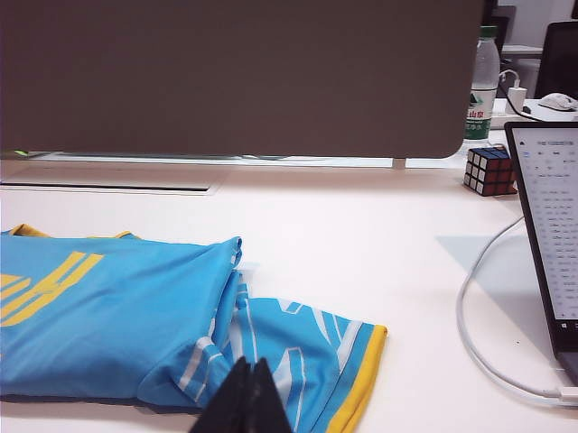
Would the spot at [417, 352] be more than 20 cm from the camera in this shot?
Yes
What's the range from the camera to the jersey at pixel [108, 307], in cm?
Around 33.7 cm
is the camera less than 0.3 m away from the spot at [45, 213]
No
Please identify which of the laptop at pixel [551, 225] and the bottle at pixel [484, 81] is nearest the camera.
The laptop
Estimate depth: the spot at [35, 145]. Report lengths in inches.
Around 31.1 in
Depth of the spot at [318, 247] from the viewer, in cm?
Around 48.1 cm
